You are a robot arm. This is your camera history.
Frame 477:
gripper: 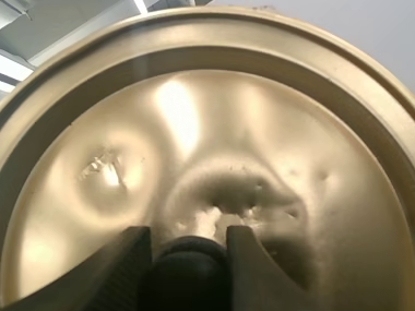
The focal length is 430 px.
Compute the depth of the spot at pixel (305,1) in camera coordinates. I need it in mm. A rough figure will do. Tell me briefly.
The spot at pixel (305,1) sits 422 millimetres from the camera.
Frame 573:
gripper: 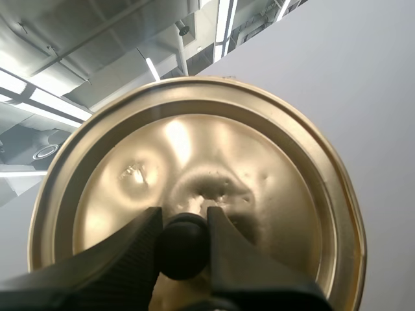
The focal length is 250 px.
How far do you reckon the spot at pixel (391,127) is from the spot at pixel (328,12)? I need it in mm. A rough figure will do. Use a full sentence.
In the real scene, the spot at pixel (391,127) and the spot at pixel (328,12) are separated by 236 millimetres, point to point.
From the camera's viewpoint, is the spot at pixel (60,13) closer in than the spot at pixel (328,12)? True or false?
False.
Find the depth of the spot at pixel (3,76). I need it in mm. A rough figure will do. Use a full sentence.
In this image, the depth of the spot at pixel (3,76) is roughly 489 millimetres.
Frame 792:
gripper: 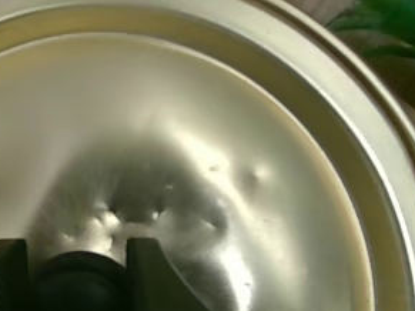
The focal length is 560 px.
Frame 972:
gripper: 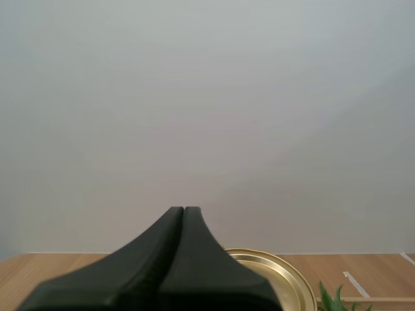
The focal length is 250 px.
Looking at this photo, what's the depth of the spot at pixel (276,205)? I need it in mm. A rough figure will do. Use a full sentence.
The spot at pixel (276,205) has a depth from the camera of 513 millimetres.
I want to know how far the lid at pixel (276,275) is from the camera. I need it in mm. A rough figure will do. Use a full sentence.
Looking through the camera, the lid at pixel (276,275) is about 362 millimetres away.
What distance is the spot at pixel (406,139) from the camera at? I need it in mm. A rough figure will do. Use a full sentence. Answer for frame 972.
As far as I can tell, the spot at pixel (406,139) is 495 millimetres from the camera.
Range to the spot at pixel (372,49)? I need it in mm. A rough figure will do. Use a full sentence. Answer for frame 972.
The camera depth at the spot at pixel (372,49) is 451 millimetres.
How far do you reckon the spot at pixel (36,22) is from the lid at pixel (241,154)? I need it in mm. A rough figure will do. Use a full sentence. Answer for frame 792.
The vector from the spot at pixel (36,22) to the lid at pixel (241,154) has a length of 61 millimetres.
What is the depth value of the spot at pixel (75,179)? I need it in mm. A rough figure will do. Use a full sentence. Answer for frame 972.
The picture puts the spot at pixel (75,179) at a depth of 478 millimetres.
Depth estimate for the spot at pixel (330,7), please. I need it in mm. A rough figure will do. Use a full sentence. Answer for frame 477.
From the lens, the spot at pixel (330,7) is about 421 millimetres away.
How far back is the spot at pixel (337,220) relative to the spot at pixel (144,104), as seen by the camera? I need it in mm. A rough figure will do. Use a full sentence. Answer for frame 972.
The spot at pixel (337,220) is farther from the camera than the spot at pixel (144,104) by 75 millimetres.
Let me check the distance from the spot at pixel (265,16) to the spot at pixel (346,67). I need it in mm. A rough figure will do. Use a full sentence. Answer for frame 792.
The distance of the spot at pixel (265,16) from the spot at pixel (346,67) is about 23 millimetres.
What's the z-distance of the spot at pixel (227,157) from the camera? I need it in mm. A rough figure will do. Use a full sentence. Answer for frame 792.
The spot at pixel (227,157) appears at a camera distance of 139 millimetres.
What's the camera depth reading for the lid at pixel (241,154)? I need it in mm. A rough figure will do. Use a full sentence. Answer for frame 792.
Along the camera's viewing axis, the lid at pixel (241,154) is 140 millimetres out.
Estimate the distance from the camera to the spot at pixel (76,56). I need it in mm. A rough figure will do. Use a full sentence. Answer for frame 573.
The z-distance from the camera to the spot at pixel (76,56) is 663 millimetres.
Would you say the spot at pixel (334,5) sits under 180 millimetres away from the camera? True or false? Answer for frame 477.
False.
